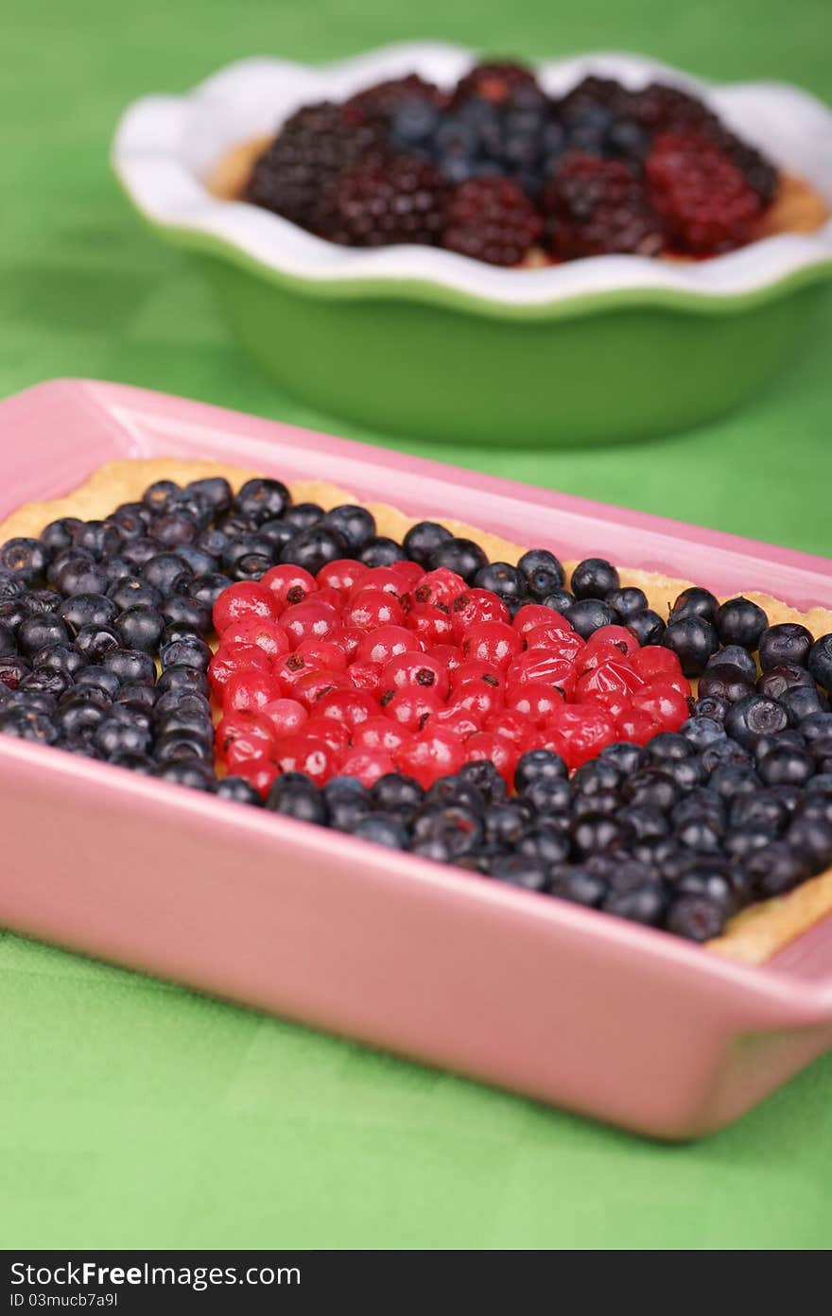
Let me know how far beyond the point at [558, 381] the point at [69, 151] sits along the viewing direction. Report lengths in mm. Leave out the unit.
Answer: 155
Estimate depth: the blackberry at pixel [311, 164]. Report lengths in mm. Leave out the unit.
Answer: 540
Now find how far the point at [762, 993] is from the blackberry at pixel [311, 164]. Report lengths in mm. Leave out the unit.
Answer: 248
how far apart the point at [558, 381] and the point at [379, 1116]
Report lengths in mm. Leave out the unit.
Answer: 182
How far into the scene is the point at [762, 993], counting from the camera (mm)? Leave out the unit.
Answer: 350
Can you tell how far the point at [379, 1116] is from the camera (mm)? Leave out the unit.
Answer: 376
